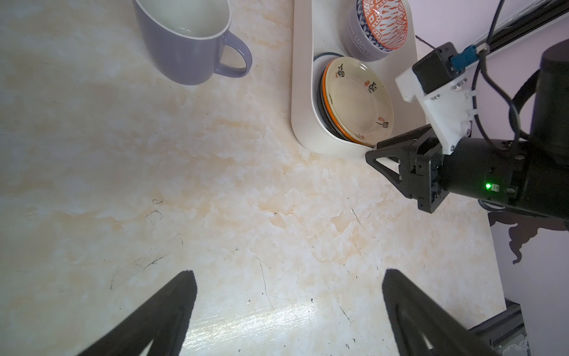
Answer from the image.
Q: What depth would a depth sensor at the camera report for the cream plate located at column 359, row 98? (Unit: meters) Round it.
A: 0.36
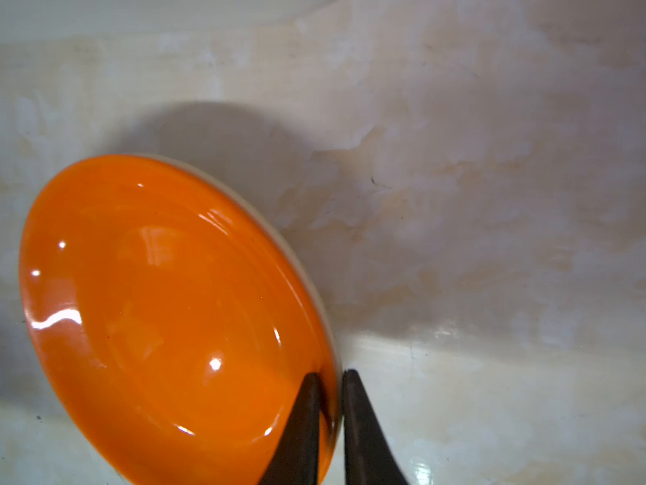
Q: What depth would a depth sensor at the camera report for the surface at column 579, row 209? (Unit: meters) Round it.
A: 0.09
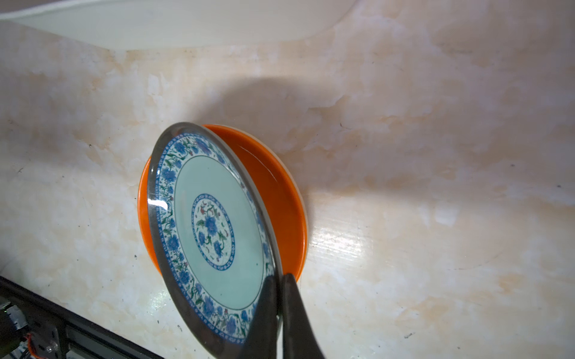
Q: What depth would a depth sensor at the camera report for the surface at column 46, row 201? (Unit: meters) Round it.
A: 0.26
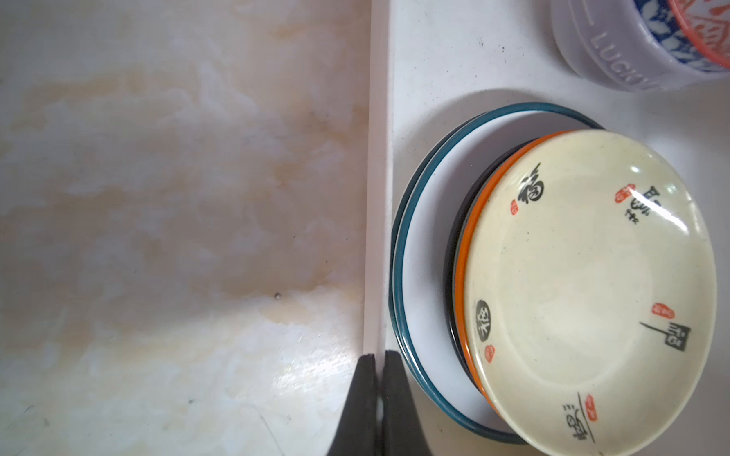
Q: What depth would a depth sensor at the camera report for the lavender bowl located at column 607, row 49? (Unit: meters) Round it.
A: 0.13
